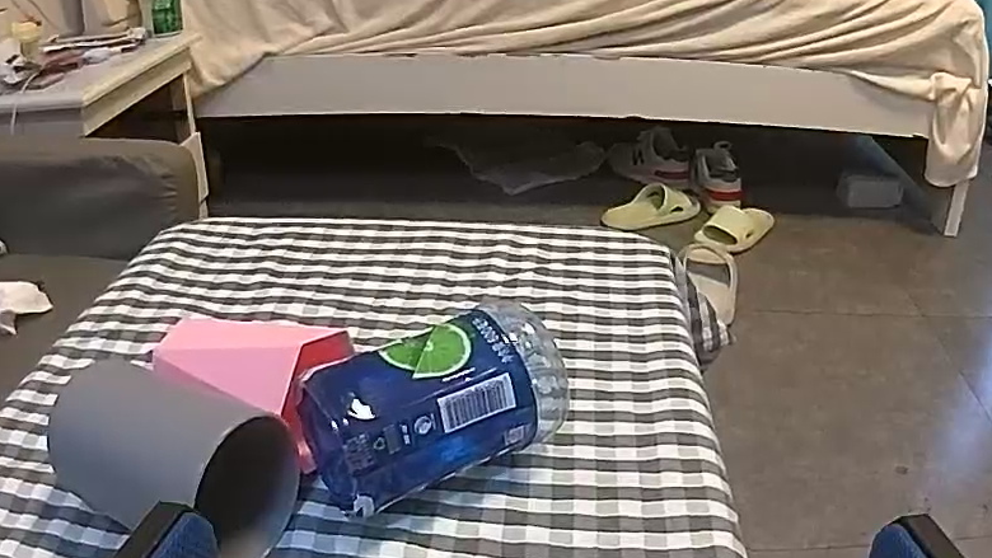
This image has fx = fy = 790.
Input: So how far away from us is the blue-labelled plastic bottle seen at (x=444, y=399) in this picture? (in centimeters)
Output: 32cm
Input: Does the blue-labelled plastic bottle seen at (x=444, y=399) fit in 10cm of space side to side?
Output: yes
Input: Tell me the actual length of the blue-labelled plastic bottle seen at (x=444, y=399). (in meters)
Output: 0.12m
